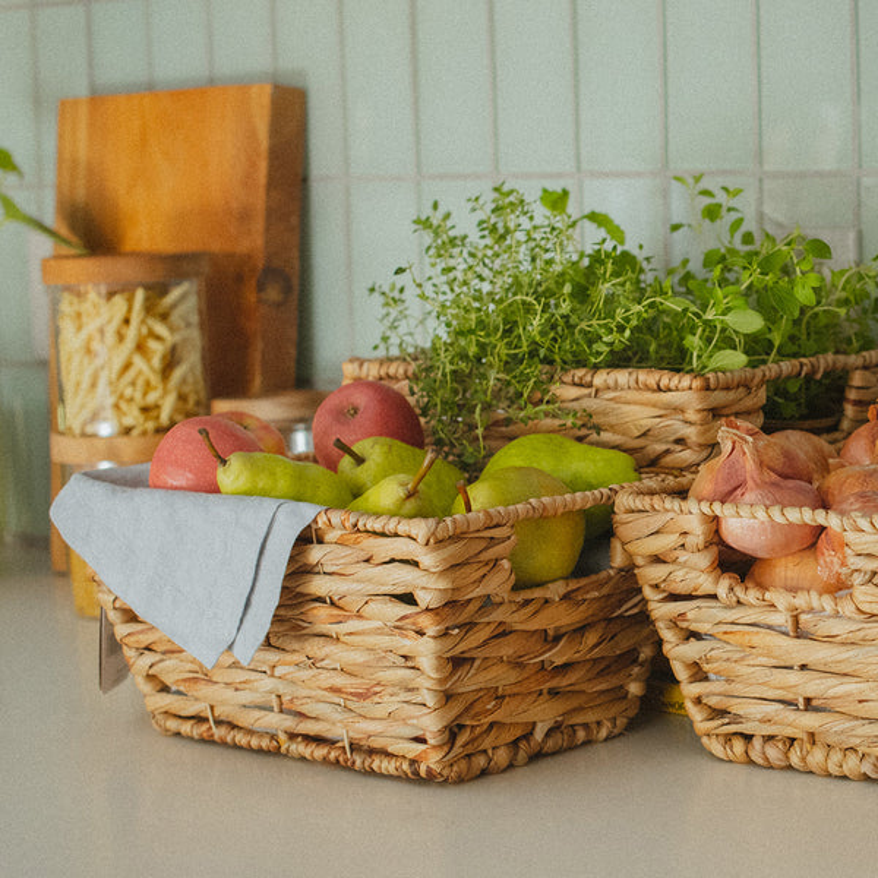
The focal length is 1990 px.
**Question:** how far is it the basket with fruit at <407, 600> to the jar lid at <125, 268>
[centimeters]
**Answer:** 48.5 cm

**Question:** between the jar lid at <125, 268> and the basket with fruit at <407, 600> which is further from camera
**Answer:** the jar lid

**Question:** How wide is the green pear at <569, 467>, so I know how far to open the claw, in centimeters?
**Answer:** 5.8 cm

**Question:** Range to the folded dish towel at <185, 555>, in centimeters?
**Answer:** 113.5 cm

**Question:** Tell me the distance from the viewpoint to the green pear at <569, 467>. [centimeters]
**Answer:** 119.8 cm

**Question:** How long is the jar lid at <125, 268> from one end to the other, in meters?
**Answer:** 0.123 m

